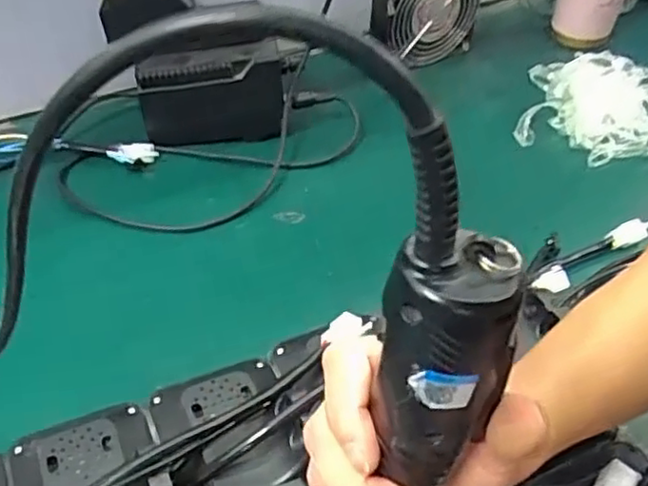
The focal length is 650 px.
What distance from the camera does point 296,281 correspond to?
60.4cm

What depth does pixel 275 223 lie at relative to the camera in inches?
23.19

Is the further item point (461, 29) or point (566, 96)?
point (461, 29)

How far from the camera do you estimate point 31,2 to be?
570 mm

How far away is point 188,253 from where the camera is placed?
566mm

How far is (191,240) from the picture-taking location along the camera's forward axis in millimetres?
566

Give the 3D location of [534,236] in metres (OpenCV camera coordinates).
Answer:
(0.180, -0.005, 0.586)

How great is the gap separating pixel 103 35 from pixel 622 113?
52.9 centimetres

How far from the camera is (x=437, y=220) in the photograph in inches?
6.99

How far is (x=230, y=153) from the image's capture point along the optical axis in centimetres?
67.3

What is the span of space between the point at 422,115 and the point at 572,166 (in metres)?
0.55

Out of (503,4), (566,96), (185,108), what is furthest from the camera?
(503,4)

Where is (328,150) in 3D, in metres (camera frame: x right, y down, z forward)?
(0.004, -0.096, 0.692)

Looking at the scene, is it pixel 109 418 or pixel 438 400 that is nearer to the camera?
pixel 438 400

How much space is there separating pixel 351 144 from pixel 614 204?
250mm

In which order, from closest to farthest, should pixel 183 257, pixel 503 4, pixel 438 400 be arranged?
1. pixel 438 400
2. pixel 183 257
3. pixel 503 4

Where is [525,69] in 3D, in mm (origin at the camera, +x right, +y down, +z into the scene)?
(233, -201, 801)

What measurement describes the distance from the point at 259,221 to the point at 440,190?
423 millimetres

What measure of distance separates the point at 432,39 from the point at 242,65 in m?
0.26

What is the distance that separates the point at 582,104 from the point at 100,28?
49.1cm

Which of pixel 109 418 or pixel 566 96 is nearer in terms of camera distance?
pixel 109 418

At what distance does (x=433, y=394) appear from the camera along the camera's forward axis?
0.20 metres

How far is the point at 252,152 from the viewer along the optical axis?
0.68 meters
